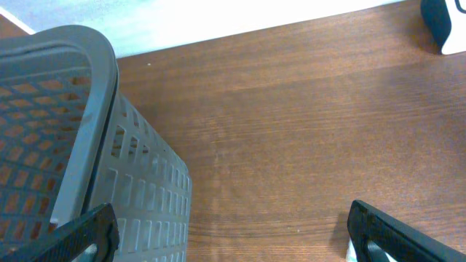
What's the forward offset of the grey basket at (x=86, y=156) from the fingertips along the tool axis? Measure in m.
Roughly 0.049 m ahead of the tips.

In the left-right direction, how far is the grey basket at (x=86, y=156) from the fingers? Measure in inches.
Best guess: 3.5 in left.

